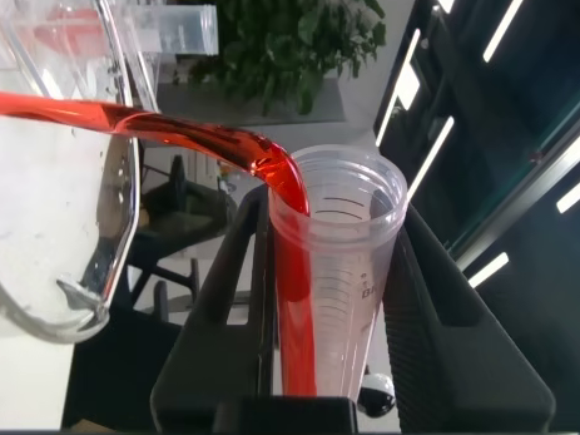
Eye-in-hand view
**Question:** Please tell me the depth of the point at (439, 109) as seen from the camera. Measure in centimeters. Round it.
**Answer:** Its depth is about 436 cm.

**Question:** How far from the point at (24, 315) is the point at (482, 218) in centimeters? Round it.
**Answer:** Roughly 409 cm in a straight line.

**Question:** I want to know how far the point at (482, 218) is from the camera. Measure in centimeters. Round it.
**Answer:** About 381 cm.

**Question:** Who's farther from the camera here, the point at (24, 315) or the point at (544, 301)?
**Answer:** The point at (544, 301), by depth.

